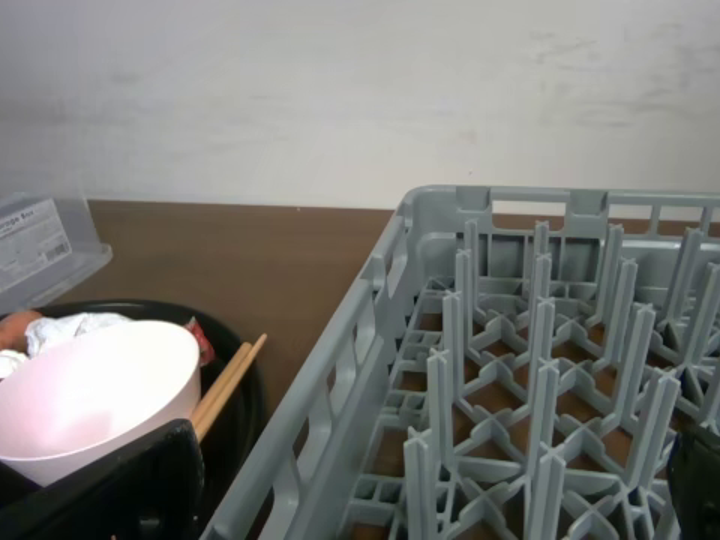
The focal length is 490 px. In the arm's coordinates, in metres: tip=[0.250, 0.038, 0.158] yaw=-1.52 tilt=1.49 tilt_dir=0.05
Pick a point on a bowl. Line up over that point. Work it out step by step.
Bowl: pixel (107, 384)
Spot straight below the gripper: below the image
Offset right in the image ≈ -0.235 m
Offset up in the image ≈ 0.192 m
Image right, in the arm's axes = (cos(yaw), sin(yaw)) = (cos(-1.52), sin(-1.52)) = (0.051, -0.999)
Image up, in the arm's axes = (-sin(yaw), cos(yaw)) = (0.999, 0.051)
Move = offset right · image right + offset up · image up = -0.235 · (0.051, -0.999) + 0.192 · (0.999, 0.051) = (0.180, 0.245) m
Target = tip + move = (0.250, 0.038) + (0.180, 0.245) = (0.430, 0.283) m
Distance to move = √(0.180² + 0.245²) = 0.304 m
Lined up already (within 0.02 m)? 0.304 ≥ 0.02, so no
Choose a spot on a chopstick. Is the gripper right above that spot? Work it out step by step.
Chopstick: pixel (207, 411)
Spot straight below the gripper: below the image
Offset right in the image ≈ -0.146 m
Offset up in the image ≈ 0.157 m
Image right, in the arm's axes = (cos(yaw), sin(yaw)) = (cos(-1.52), sin(-1.52)) = (0.051, -0.999)
Image up, in the arm's axes = (-sin(yaw), cos(yaw)) = (0.999, 0.051)
Move = offset right · image right + offset up · image up = -0.146 · (0.051, -0.999) + 0.157 · (0.999, 0.051) = (0.149, 0.154) m
Target = tip + move = (0.250, 0.038) + (0.149, 0.154) = (0.399, 0.192) m
Distance to move = √(0.149² + 0.154²) = 0.214 m
Lined up (within 0.02 m)? 0.214 ≥ 0.02, so no
